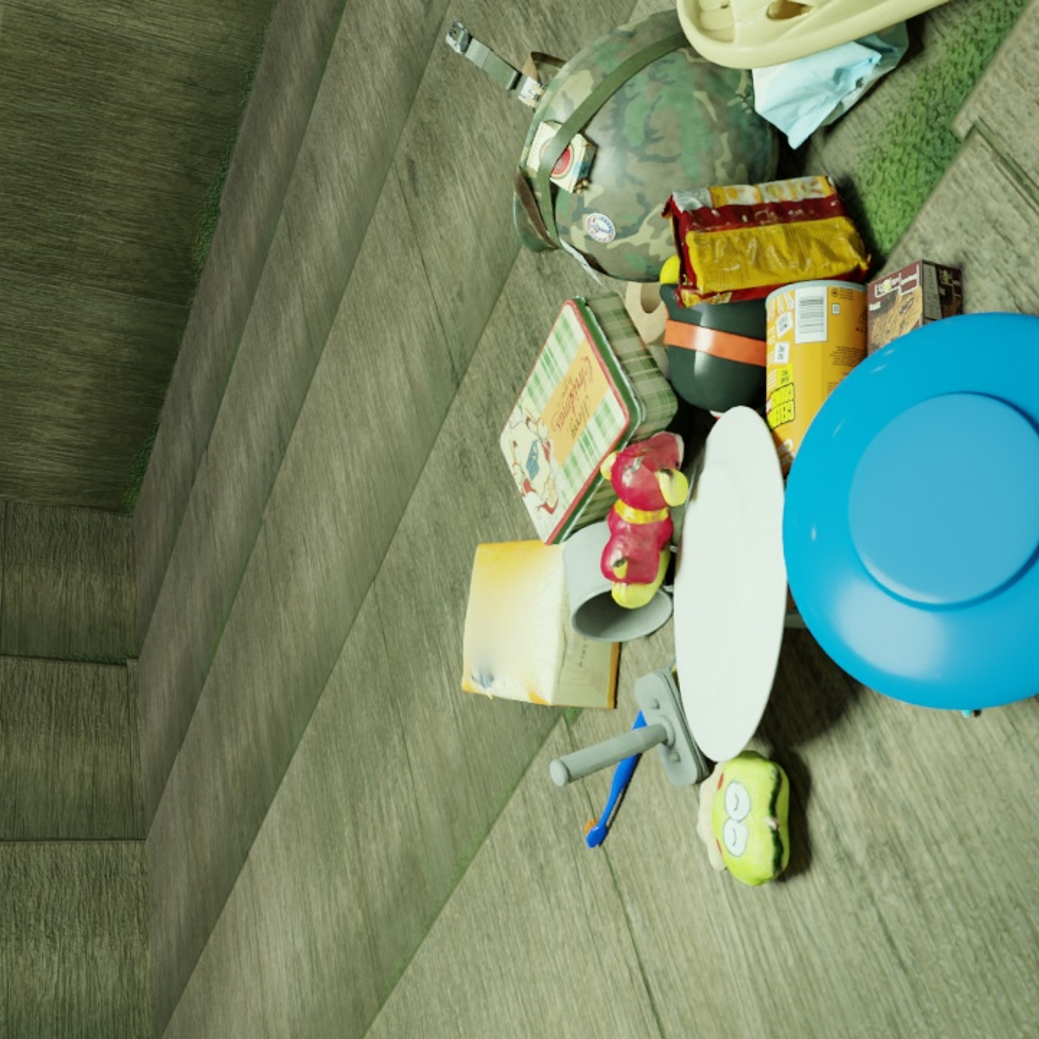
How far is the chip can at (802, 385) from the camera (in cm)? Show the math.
Edge pixels: (785, 286), (785, 470)
Real span across the view ≈ 12.0 cm
Span in pixels = 470 − 286 = 184 px
Focal length ≈ 1320 px
Depth = focal length × real span / span in pixels = 1320 × 12.0 / 184 = 86.1 cm
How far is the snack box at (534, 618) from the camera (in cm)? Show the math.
Edge pixels: (538, 541), (538, 705)
Real span across the view ≈ 14.9 cm
Span in pixels = 705 − 541 = 164 px
Depth = focal length × real span / span in pixels = 1320 × 14.9 / 164 = 119.9 cm
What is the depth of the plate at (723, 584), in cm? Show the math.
Edge pixels: (732, 409), (730, 759)
Real span across the view ≈ 24.0 cm
Span in pixels = √((732 − 730)² + (759 − 409)²) = 350 px
Depth = focal length × real span / span in pixels = 1320 × 24.0 / 350 = 90.5 cm
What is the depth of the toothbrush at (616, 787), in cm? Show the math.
Edge pixels: (646, 720), (590, 849)
Real span across the view ≈ 11.6 cm
Span in pixels = √((646 − 590)² + (849 − 720)²) = 141 px
Depth = focal length × real span / span in pixels = 1320 × 11.6 / 141 = 108.6 cm
